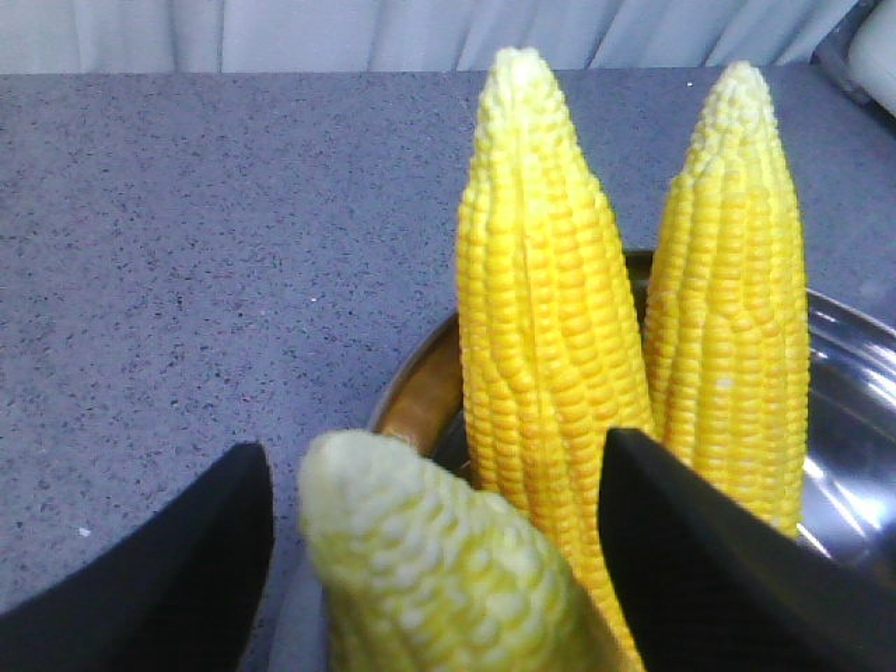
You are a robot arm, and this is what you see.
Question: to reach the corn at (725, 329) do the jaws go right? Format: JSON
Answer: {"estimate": true}

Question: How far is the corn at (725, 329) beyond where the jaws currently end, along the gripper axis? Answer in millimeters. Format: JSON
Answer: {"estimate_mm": 80}

